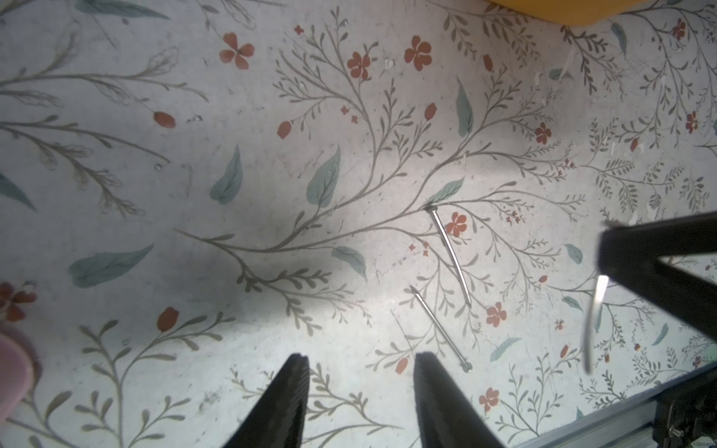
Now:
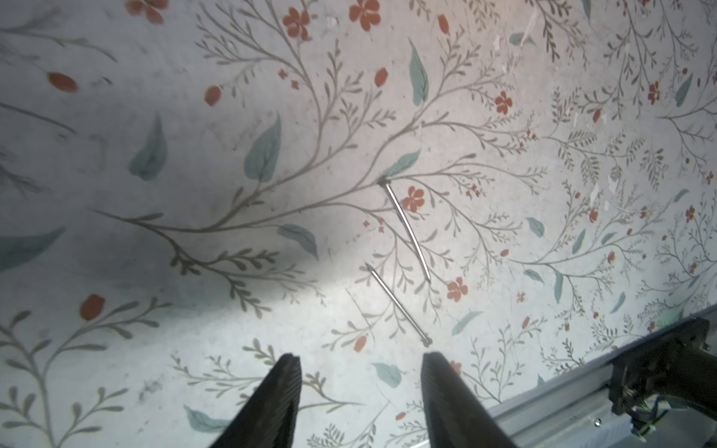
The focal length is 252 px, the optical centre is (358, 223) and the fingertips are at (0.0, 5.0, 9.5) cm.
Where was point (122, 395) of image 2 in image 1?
[185, 405]
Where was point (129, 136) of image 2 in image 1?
[212, 166]
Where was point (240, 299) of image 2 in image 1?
[295, 316]
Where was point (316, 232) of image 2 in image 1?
[366, 254]
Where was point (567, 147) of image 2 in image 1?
[605, 175]
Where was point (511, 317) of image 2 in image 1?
[550, 345]
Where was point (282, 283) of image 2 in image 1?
[333, 302]
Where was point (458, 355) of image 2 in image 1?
[496, 382]
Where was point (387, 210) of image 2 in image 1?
[432, 235]
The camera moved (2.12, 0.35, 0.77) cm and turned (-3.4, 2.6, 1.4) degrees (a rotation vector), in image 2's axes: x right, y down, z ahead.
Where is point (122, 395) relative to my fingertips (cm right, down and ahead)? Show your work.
In image 1: (185, 405)
Lens distortion: small
Corrected for the turn = (185, 405) rotated by (3.4, -2.6, -1.4) degrees = (180, 393)
Shift in x = 180 − 122 = 58 px
Pixels from centre = 180 − 358 = -178 px
Depth = (focal length × move right − pixels from centre × move ahead) / shift = (252 × 2.12 − (-178) × 0.77) / 58 = (534.24 − (-137.06)) / 58 = 671.3 / 58 = 11.6 cm
Right of the camera ≈ -10.9 cm
Down from the camera ≈ 7.5 cm
Offset = (right, down, depth) − fingertips = (-10.9, 7.5, 11.6) − (0.0, 5.0, 9.5) = (-10.9, 2.5, 2.1) cm
Would the fingertips close on that exact spot? no
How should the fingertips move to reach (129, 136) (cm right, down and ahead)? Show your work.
In image 1: (212, 166)
Lens distortion: small
Corrected for the turn = (212, 166) rotated by (3.4, -2.6, -1.4) degrees = (192, 152)
Shift in x = 192 − 129 = 63 px
Pixels from centre = 192 − 358 = -166 px
Depth = (focal length × move right − pixels from centre × move ahead) / shift = (252 × 2.12 − (-166) × 0.77) / 63 = (534.24 − (-127.82)) / 63 = 662.06 / 63 = 10.5 cm
Right of the camera ≈ -9.6 cm
Down from the camera ≈ -3.4 cm
Offset = (right, down, depth) − fingertips = (-9.6, -3.4, 10.5) − (0.0, 5.0, 9.5) = (-9.6, -8.4, 1.0) cm
Would the fingertips close on that exact spot? no
